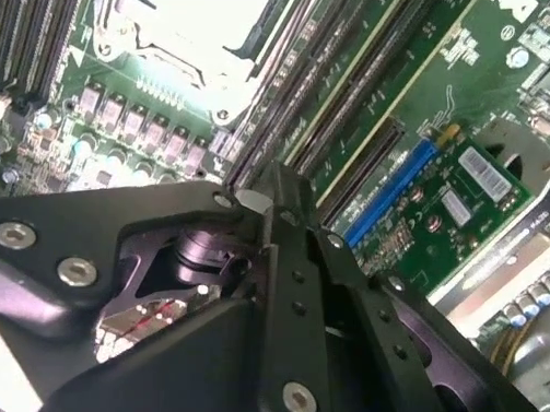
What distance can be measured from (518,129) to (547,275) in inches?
4.69

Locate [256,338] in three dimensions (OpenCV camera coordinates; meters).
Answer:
(-0.003, 0.024, 0.077)

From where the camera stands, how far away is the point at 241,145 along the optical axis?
0.662 ft

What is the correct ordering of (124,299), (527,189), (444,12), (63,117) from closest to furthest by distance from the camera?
(124,299) → (527,189) → (444,12) → (63,117)

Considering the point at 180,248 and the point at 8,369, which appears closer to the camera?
the point at 8,369

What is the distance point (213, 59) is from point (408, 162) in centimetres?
9.9

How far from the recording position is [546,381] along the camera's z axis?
23.0 centimetres

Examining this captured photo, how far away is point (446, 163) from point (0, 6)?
7.53 inches

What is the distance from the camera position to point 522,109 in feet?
0.631

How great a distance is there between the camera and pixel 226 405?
65 mm

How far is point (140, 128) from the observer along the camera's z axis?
19.5cm

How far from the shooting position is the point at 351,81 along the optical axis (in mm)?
184

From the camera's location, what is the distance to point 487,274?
0.151 meters

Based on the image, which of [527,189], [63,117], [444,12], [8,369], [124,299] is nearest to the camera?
[8,369]

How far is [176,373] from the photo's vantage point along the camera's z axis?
6.7 cm

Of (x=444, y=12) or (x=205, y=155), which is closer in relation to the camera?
(x=444, y=12)

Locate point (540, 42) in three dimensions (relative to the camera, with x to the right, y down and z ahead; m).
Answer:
(0.107, -0.066, 0.178)

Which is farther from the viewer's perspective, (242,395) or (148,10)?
(148,10)

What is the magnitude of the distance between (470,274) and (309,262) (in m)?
0.074

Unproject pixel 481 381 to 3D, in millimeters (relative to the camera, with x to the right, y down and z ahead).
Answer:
(47, 40, 99)

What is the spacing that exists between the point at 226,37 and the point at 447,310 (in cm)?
13.3

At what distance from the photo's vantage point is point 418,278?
0.162 meters

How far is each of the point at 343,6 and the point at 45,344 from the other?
0.514 feet
